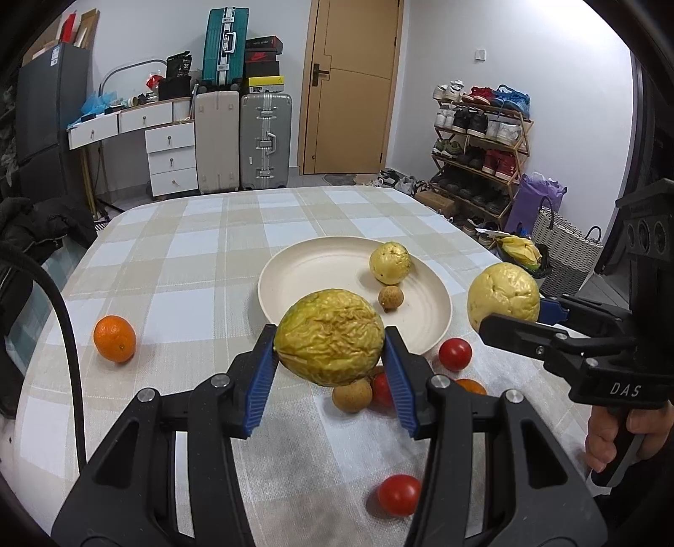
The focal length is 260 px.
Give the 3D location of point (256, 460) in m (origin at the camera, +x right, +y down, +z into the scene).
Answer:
(-0.051, 0.136, 0.136)

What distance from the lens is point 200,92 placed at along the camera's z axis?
1.485m

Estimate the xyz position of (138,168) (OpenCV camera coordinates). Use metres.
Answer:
(-1.959, -0.984, 1.985)

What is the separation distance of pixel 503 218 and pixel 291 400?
1.795m

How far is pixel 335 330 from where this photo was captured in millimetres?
106

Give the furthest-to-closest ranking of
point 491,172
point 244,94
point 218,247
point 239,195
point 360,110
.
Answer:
point 360,110
point 244,94
point 491,172
point 239,195
point 218,247

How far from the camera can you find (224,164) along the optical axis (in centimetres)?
182.2

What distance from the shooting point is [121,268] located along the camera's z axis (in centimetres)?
28.8

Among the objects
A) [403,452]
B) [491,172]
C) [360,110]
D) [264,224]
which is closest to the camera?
[403,452]

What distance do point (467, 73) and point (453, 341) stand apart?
9.133 ft

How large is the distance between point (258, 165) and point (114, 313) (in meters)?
1.910

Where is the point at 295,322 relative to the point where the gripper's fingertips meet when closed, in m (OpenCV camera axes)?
(-0.015, -0.010, -0.023)

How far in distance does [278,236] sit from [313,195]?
0.215m

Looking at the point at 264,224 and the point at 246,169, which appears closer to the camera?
the point at 264,224

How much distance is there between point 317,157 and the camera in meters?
2.919

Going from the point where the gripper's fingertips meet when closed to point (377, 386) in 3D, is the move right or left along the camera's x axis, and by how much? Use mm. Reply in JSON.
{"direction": "right", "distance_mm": 37}

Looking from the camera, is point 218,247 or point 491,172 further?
point 491,172

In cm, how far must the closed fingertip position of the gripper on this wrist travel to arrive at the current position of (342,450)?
10.0

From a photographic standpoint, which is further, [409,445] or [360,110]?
[360,110]

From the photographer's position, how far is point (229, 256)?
0.342 m

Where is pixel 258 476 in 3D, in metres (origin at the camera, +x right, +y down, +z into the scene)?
(-0.048, 0.143, 0.125)

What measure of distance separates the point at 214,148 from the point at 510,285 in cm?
208.6

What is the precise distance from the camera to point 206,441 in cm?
5.0

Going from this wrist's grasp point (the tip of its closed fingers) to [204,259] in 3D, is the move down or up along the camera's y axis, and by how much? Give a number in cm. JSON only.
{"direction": "up", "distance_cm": 4.1}

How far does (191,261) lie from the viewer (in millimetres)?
322

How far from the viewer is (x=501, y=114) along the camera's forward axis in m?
1.308

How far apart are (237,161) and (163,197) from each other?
70.5cm
